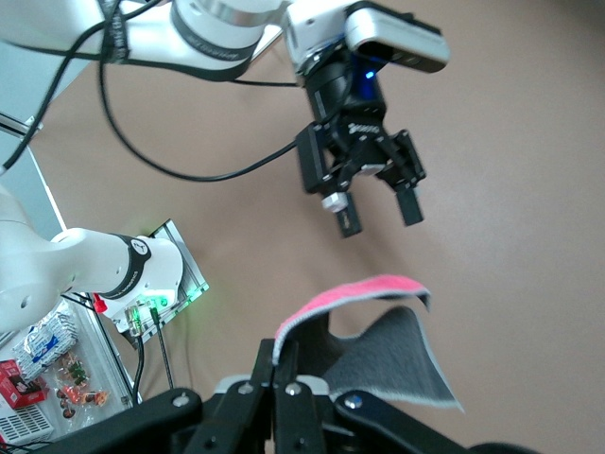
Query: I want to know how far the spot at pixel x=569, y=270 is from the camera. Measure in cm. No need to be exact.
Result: Approximately 58 cm.
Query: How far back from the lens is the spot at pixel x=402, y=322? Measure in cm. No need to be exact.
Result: Around 21 cm.
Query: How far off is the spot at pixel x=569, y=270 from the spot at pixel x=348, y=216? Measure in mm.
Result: About 442 mm apart.
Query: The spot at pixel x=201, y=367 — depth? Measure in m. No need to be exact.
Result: Estimated at 0.75 m.
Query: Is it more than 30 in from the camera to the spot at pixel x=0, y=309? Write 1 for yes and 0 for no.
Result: 0
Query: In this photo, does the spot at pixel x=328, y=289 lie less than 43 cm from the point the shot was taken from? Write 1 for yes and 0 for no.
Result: 0
